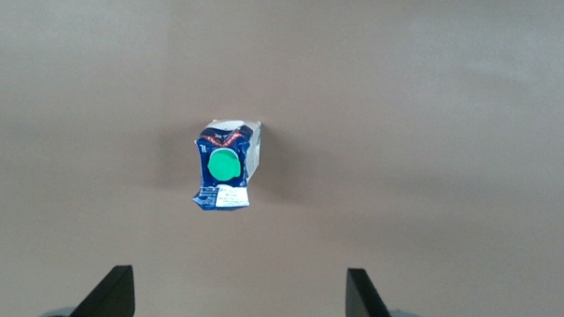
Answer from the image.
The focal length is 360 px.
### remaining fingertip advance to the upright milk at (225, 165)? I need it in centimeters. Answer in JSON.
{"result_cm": 21.7}

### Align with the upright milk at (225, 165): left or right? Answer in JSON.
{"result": "left"}

